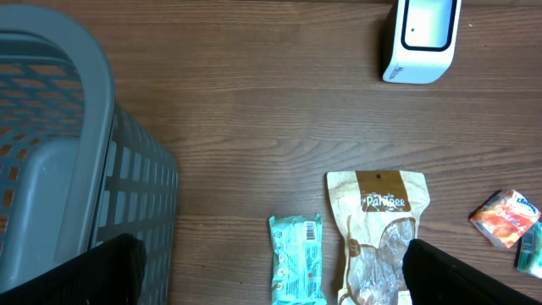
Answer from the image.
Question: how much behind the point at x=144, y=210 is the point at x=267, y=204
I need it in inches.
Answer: About 6 inches further away.

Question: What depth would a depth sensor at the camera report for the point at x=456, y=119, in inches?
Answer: Around 18 inches.

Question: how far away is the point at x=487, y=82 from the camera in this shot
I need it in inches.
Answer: Estimated at 18 inches.

